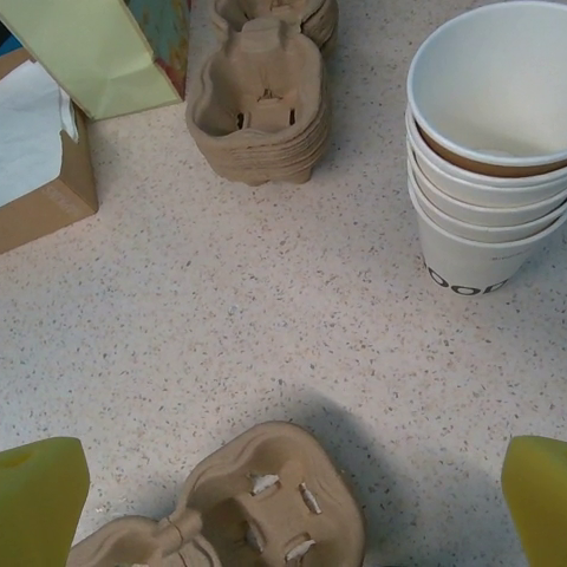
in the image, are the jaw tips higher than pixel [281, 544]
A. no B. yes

B

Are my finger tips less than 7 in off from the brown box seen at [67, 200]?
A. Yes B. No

B

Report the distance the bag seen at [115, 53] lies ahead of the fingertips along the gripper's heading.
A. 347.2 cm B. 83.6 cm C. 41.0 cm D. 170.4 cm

C

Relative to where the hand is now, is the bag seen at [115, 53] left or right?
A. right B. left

B

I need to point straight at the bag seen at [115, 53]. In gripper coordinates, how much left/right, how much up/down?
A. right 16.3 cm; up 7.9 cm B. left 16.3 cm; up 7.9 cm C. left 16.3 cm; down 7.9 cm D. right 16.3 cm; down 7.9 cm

B

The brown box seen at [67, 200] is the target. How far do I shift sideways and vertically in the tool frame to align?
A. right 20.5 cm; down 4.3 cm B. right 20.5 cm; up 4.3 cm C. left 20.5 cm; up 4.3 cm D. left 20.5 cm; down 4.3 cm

D

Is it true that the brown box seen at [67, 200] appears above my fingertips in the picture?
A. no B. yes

B

